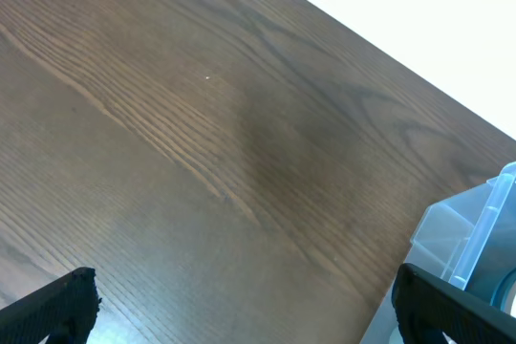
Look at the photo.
The container @ (478, 235) has a depth from the camera of 11 in.
Seen from the wrist camera, the container @ (478, 235) is offset from the fingertips by 9 in right.
